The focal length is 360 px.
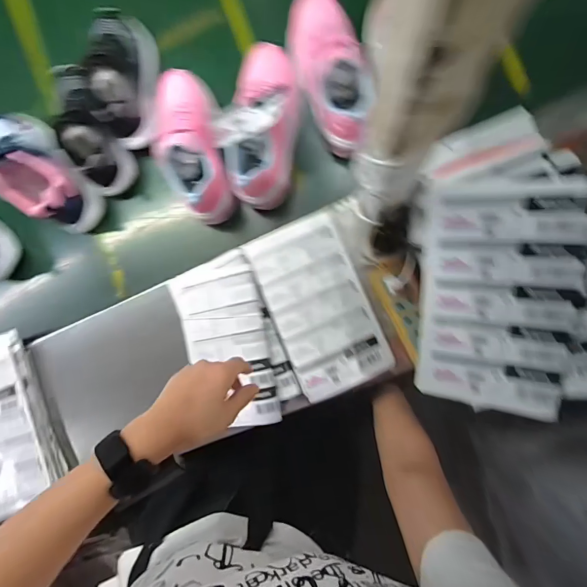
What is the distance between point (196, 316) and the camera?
56.1 centimetres

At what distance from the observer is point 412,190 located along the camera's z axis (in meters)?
0.41

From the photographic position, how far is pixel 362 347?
529mm

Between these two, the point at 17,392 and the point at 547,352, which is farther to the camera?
the point at 17,392

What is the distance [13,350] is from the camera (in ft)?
1.99

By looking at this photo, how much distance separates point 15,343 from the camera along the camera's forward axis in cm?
61.2

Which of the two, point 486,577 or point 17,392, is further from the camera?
point 17,392

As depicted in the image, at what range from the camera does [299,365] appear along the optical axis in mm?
527

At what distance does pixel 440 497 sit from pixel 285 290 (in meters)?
0.31

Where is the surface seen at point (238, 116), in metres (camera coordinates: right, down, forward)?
(-0.071, -0.228, 0.468)

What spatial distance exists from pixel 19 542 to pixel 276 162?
50.2cm

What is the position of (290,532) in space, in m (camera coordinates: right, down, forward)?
(-0.004, 0.285, 0.434)

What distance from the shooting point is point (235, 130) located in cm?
46.9

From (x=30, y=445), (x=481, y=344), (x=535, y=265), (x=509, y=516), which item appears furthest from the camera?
(x=509, y=516)

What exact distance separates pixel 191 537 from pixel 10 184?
57.1cm

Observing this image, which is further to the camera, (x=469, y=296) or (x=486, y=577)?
(x=469, y=296)

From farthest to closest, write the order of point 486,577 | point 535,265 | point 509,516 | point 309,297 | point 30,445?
point 509,516
point 30,445
point 309,297
point 535,265
point 486,577

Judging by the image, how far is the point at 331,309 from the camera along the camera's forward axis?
529 mm

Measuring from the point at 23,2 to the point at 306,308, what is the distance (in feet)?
2.50

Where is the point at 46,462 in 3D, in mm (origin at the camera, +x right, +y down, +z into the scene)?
(-408, 280, 601)

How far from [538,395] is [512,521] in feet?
2.01

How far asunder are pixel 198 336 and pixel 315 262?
216 millimetres

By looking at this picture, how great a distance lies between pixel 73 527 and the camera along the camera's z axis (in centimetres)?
32.4
